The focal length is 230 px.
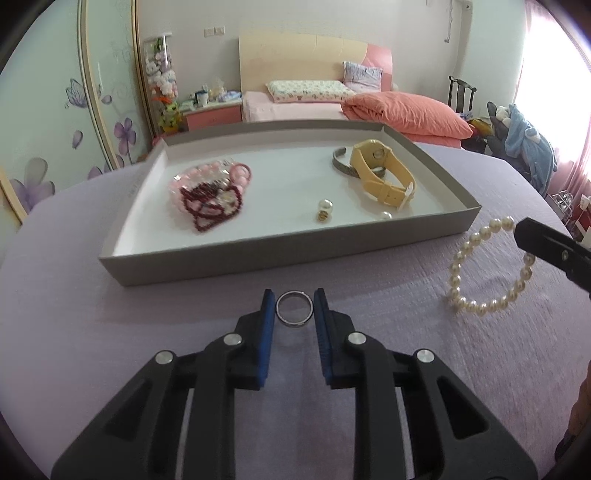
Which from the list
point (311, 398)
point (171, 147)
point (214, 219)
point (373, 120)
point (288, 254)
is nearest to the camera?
point (311, 398)

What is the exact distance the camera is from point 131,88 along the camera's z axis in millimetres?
1115

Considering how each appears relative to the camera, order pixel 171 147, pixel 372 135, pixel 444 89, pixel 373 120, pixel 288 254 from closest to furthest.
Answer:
pixel 288 254 → pixel 171 147 → pixel 372 135 → pixel 373 120 → pixel 444 89

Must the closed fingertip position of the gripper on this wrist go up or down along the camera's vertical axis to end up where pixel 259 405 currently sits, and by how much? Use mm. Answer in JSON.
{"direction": "down", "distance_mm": 52}

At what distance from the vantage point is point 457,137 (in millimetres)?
993

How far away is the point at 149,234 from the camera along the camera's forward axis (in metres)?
0.171

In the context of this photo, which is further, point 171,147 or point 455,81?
point 455,81

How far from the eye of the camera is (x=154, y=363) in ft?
0.194

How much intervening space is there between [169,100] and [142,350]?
6.556ft

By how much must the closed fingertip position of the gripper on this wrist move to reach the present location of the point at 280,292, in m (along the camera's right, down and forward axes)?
(-0.009, -0.002, 0.014)

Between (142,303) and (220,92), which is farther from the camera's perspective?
(220,92)

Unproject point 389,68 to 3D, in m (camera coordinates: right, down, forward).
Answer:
(0.952, -1.747, 1.642)

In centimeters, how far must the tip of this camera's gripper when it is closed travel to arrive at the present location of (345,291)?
3.7

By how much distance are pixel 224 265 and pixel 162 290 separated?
0.174ft

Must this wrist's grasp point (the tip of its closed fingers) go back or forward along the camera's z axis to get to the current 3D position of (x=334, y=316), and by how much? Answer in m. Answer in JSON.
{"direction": "back", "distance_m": 0.036}

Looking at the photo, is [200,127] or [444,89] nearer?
[200,127]

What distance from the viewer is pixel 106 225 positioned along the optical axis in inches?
7.19

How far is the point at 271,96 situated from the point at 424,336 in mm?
1895

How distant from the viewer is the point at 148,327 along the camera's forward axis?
0.393 ft

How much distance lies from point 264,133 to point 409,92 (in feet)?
8.709

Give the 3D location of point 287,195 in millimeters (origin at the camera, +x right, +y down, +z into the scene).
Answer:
(-7, -43, 211)

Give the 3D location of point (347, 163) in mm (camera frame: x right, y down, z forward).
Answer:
(63, -94, 257)

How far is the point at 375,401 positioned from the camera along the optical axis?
49 mm

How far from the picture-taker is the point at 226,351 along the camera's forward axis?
2.75 inches

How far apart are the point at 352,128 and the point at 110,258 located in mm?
327

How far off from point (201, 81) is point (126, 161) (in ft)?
3.110

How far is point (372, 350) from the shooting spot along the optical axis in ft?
0.230
